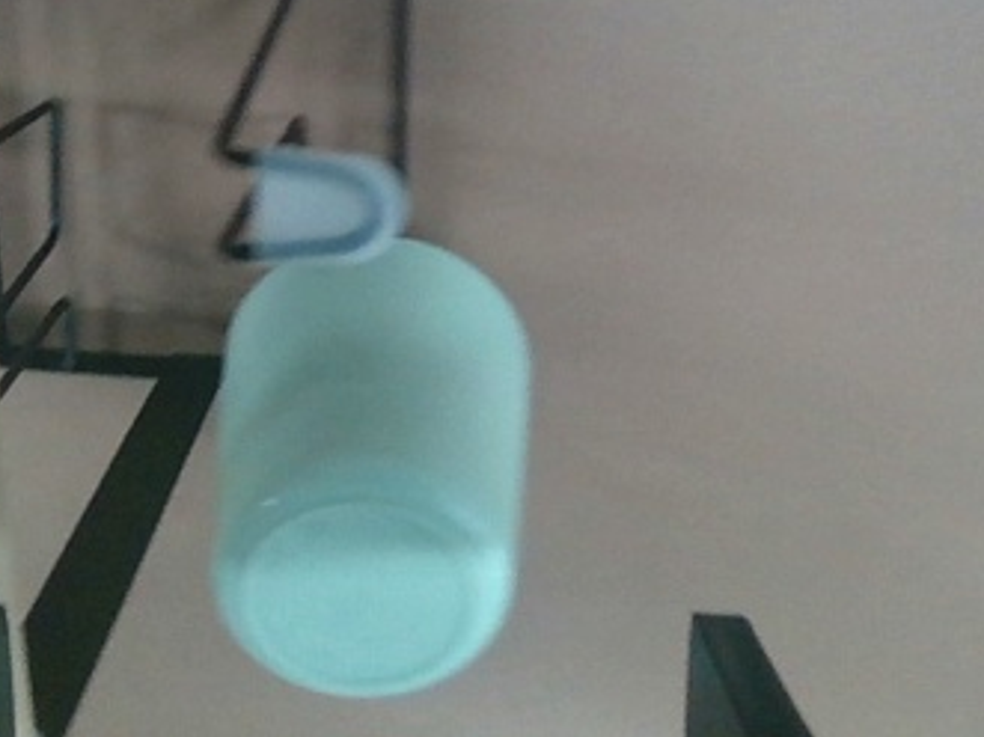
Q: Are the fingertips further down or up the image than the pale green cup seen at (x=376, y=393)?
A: Down.
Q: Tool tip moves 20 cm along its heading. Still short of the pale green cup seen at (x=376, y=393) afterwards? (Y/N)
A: N.
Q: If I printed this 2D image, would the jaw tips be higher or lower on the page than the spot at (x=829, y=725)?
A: Higher.
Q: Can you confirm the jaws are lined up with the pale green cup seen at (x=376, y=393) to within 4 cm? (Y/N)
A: Y.
